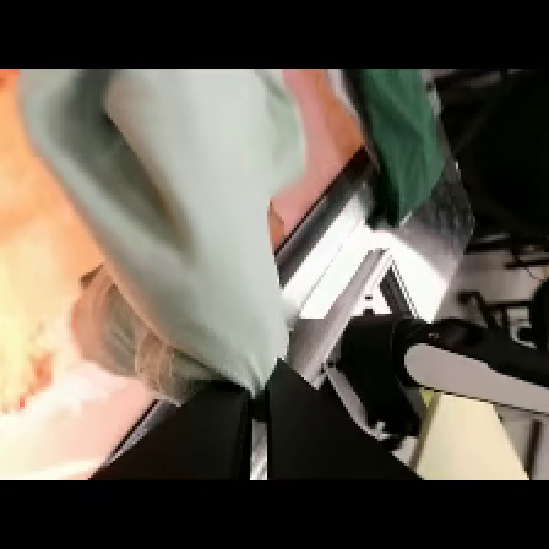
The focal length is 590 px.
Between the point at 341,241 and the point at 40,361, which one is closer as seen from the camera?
the point at 40,361

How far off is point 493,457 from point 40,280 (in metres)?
0.88

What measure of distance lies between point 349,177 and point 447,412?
39.9cm

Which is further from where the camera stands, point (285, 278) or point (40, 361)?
point (285, 278)

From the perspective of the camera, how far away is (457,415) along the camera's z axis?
93.9 centimetres

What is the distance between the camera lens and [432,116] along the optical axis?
2.908ft

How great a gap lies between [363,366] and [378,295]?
0.545ft

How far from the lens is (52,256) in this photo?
1.562ft

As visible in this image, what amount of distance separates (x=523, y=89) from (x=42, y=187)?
4.462ft

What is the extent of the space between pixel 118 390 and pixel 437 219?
690 mm

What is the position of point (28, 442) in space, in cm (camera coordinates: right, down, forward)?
(-18.0, 12.5, 46.5)

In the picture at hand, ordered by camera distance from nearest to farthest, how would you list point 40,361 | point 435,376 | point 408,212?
point 40,361 → point 435,376 → point 408,212

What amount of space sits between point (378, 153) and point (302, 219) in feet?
0.58

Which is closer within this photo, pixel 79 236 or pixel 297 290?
pixel 79 236

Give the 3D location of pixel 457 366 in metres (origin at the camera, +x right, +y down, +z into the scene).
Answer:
(0.214, 0.088, 0.627)

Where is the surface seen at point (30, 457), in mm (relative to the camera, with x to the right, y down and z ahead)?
(-179, 138, 468)

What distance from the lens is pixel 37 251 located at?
465mm

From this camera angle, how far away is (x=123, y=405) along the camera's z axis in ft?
1.76

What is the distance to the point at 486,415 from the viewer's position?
1034 mm

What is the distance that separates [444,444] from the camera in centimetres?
89.8

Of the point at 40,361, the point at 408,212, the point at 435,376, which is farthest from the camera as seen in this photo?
the point at 408,212

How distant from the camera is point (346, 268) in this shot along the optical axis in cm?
79.8

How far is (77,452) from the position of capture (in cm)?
50.3
